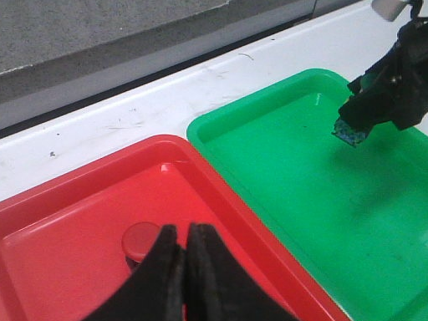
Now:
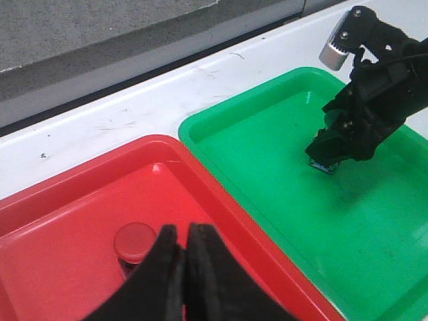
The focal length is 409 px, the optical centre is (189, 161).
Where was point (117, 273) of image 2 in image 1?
[124, 272]
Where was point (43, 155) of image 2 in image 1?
[52, 153]
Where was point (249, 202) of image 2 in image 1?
[257, 204]
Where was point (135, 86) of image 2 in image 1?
[143, 86]
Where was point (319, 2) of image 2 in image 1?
[330, 3]
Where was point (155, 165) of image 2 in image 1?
[164, 164]
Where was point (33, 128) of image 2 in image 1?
[43, 126]
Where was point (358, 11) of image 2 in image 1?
moved
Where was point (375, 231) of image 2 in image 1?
[384, 234]
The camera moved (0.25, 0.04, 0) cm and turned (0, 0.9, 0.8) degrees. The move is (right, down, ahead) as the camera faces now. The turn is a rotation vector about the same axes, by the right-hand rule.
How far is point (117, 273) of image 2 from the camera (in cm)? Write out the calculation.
In image 1: (124, 272)
Lens distortion: small
Without the rotation = (124, 272) rotated by (0, -0.9, -0.8) degrees = (119, 273)
Parallax in x = 119 - 117 = 2 px, too small to triangulate
Estimated depth ≈ 40.6 cm
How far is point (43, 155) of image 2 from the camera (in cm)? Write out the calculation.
In image 1: (52, 153)
Lens distortion: small
Without the rotation = (52, 153) rotated by (0, -0.9, -0.8) degrees = (45, 155)
Parallax in x = 45 - 43 = 2 px, too small to triangulate
Estimated depth ≈ 51.5 cm
